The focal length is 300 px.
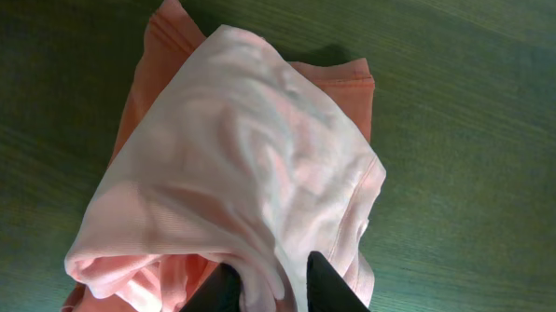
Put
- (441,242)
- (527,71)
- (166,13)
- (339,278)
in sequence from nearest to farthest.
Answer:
(339,278) → (166,13) → (441,242) → (527,71)

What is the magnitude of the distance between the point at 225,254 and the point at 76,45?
25.6cm

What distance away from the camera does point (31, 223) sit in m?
0.238

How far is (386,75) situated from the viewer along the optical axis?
0.946 ft

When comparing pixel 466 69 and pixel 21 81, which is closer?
pixel 21 81

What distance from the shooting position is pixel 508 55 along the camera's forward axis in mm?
308

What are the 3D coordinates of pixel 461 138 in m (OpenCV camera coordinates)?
(0.178, -0.017, 0.294)

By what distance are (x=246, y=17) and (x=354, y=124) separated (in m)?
0.138

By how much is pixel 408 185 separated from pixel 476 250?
0.303ft

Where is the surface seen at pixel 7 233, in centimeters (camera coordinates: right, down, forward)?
(-21.4, 6.1, 23.5)

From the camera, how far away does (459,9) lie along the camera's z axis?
0.998 feet

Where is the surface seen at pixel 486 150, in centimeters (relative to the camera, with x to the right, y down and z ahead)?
(20.5, -0.5, 29.6)

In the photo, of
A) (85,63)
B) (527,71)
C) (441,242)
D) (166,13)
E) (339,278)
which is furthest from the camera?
(527,71)

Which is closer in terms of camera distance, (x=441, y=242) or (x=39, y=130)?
(x=39, y=130)

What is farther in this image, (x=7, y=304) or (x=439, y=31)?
(x=439, y=31)

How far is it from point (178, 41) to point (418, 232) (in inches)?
10.38

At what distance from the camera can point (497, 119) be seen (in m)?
0.300

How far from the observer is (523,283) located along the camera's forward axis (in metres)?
0.290

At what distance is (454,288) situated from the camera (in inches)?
11.05

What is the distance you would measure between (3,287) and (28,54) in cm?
18.8

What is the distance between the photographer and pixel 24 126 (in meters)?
0.243

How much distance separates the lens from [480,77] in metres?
0.302

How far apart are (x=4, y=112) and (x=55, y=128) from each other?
0.041m
